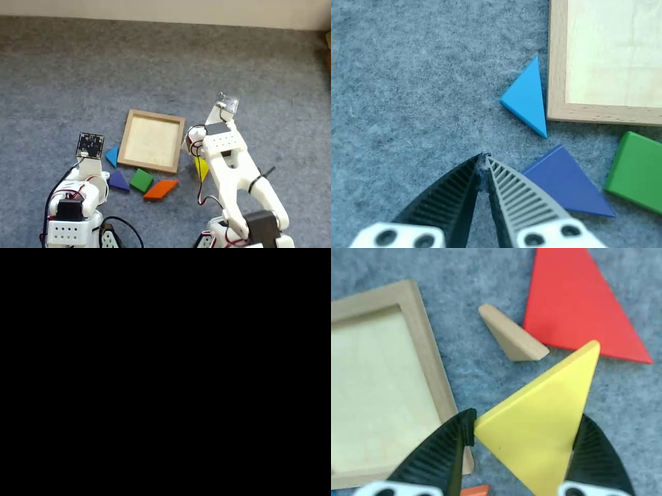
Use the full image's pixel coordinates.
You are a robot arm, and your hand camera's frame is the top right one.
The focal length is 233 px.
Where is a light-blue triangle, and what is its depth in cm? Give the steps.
Location: (527, 98)
Endpoints: (500, 101), (542, 97)
Size in the image = √((542 - 500)² + (101 - 97)²) = 42 px
True size ≈ 2.3 cm
Depth = focal length × true size / size in the image = 233 × 2.3 / 42 = 12.8 cm
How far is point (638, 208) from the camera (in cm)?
12.4
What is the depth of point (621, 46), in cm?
13.4
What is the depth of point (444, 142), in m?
0.137
